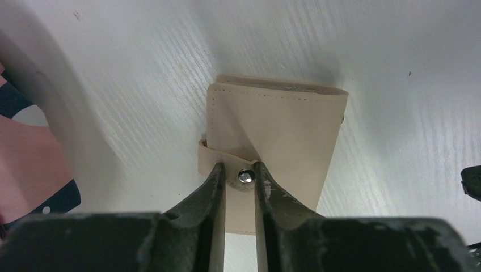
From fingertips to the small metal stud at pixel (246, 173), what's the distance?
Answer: Something like 6mm.
